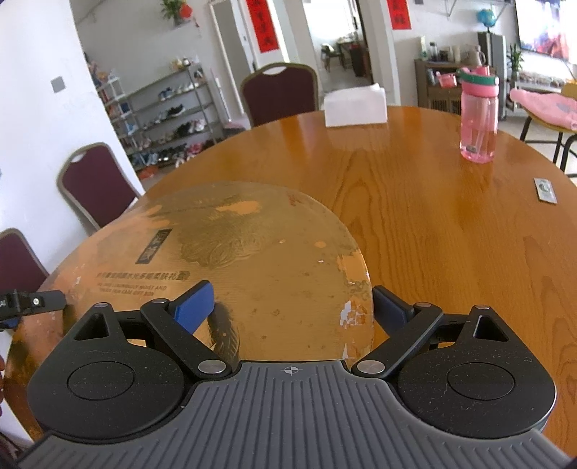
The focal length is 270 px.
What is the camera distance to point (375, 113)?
0.597m

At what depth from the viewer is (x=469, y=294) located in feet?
0.760

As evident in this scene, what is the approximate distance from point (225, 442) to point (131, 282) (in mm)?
179

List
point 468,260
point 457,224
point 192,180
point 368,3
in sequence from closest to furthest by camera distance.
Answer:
point 468,260 → point 457,224 → point 192,180 → point 368,3

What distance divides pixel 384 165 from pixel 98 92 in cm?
385.6

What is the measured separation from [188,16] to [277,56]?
3.673 feet

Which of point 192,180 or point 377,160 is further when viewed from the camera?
point 192,180

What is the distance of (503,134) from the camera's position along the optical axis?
1.535 feet

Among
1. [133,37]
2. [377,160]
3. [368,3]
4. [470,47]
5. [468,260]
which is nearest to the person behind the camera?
[468,260]

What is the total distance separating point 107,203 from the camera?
1.224 meters

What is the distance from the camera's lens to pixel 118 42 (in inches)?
85.19

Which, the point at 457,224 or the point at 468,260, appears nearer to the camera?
the point at 468,260

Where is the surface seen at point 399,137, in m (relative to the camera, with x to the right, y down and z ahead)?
(0.227, -0.198, 0.530)

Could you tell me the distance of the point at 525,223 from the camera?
0.273 metres

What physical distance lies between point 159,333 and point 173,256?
12.8 cm

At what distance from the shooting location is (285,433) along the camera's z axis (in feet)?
0.127

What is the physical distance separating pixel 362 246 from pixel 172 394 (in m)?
0.297

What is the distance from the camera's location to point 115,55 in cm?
226.8

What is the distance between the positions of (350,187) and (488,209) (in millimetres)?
221

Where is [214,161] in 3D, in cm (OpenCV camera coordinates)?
(-20.4, -17.1, 64.9)

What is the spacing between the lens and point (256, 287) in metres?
0.145

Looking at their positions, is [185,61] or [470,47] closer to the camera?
[470,47]

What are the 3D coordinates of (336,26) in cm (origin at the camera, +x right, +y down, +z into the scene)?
(65.9, -321.9, 335.9)
